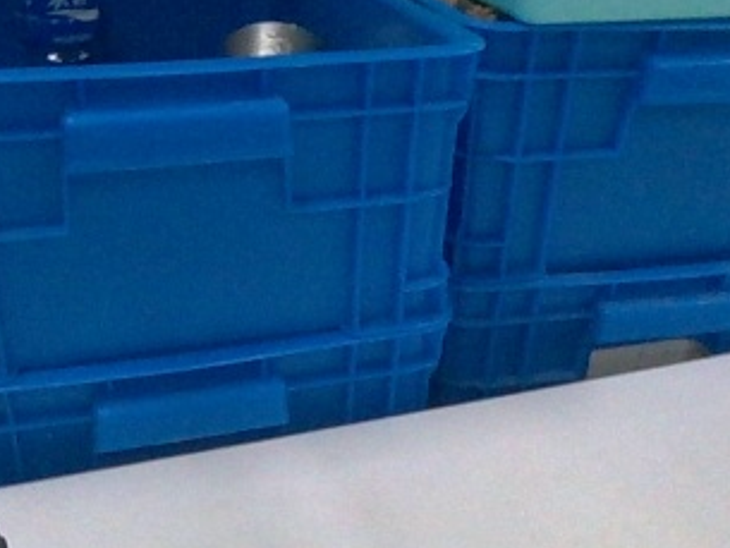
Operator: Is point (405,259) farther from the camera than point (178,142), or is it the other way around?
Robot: point (405,259)
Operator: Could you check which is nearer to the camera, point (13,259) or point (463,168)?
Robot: point (13,259)
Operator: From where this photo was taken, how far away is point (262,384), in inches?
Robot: ~20.6 inches
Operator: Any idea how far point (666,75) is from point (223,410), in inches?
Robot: ~12.2 inches
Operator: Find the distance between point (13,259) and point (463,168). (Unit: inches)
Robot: ~10.1 inches
